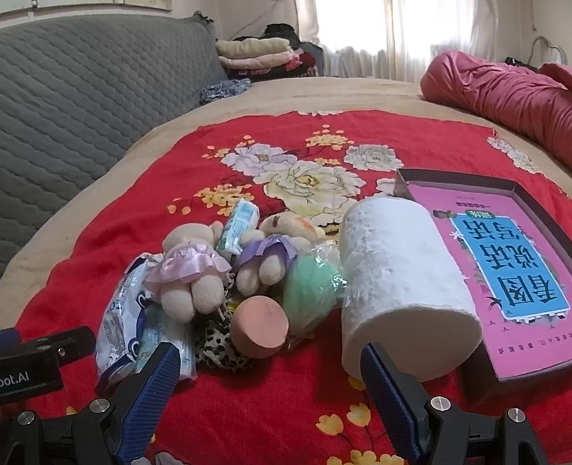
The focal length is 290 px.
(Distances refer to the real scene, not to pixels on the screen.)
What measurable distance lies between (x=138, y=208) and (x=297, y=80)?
1492 mm

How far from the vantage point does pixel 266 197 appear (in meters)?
0.386

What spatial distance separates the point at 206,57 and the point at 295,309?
1.713 m

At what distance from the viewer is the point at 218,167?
1.650 ft

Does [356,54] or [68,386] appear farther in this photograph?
[356,54]

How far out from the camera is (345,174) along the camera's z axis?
1.436 feet

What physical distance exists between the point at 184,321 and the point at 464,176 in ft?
1.337

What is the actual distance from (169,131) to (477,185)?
853 millimetres

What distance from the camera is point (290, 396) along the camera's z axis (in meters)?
0.171

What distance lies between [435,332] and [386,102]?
3.361 feet

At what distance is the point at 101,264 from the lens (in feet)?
0.967

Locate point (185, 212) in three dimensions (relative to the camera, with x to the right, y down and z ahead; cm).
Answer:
(-13.7, -2.9, 37.3)

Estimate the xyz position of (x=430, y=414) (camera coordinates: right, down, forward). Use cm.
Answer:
(4.4, 5.2, 6.4)

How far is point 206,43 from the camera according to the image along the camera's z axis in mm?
1445

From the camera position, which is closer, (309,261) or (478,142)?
(309,261)

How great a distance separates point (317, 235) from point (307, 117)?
1.800 ft

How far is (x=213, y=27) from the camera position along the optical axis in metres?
1.562

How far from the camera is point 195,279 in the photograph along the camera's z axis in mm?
189

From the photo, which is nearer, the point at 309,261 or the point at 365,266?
the point at 365,266

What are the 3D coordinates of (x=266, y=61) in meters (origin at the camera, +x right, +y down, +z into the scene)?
(-0.118, -1.170, 1.687)

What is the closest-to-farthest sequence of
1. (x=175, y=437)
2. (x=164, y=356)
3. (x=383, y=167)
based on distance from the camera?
(x=164, y=356)
(x=175, y=437)
(x=383, y=167)

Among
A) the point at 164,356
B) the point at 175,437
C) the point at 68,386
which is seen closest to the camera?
the point at 164,356

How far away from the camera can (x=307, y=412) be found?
16.1cm
